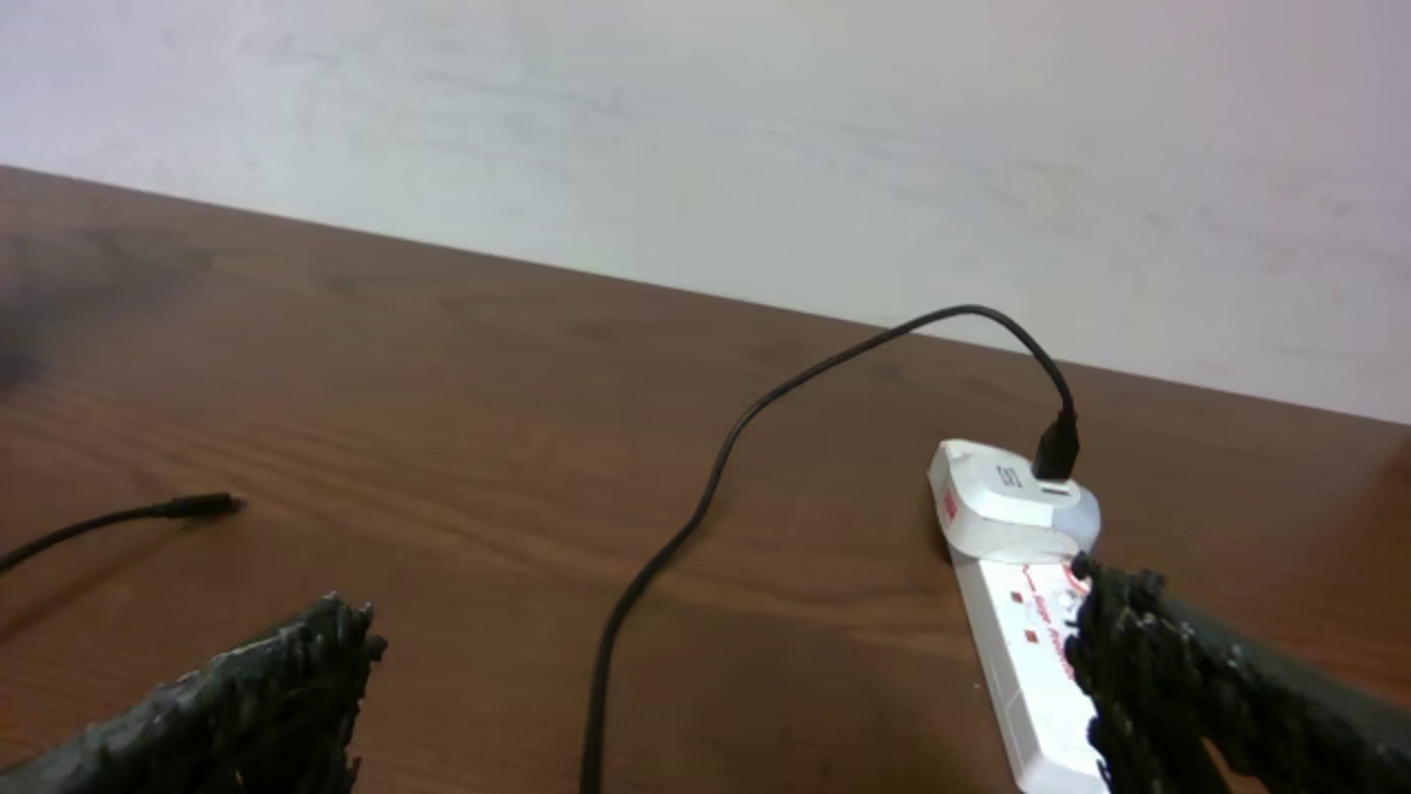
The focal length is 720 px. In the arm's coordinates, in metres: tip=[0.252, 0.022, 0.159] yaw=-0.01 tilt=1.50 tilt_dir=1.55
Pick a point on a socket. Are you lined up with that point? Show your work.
Socket: pixel (1026, 607)
Where the gripper would land, going straight down: below the picture
Error right in the picture: about 0.154 m
Error up in the picture: about 0.156 m
Picture right, in the arm's axes = (cos(yaw), sin(yaw)) = (cos(-0.01), sin(-0.01)) = (1.000, -0.010)
Picture up, in the arm's axes = (-sin(yaw), cos(yaw)) = (0.010, 1.000)
Move = error right * picture right + error up * picture up = 0.154 * (1.000, -0.010) + 0.156 * (0.010, 1.000) = (0.156, 0.154) m
New position = tip + move = (0.252, 0.022) + (0.156, 0.154) = (0.408, 0.176) m
Length of the move = sqrt(0.156^2 + 0.154^2) = 0.219 m
Lined up (within 0.02 m)? 0.219 >= 0.02, so no
